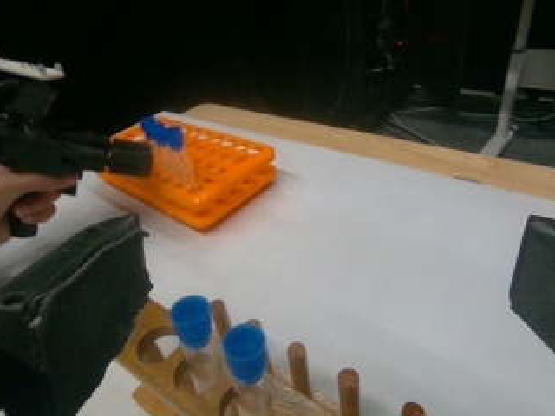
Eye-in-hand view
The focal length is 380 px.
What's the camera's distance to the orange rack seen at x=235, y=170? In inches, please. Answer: 15.8 in.
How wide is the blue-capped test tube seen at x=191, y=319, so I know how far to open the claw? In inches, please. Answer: 0.5 in.
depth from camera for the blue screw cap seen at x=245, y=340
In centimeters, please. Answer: 14.1 cm.
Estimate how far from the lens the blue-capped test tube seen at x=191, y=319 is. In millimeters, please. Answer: 151 mm.
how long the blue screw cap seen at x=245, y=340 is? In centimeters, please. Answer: 2.1 cm.
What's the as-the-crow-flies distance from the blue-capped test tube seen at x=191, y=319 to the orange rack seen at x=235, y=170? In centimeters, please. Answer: 26.5 cm.
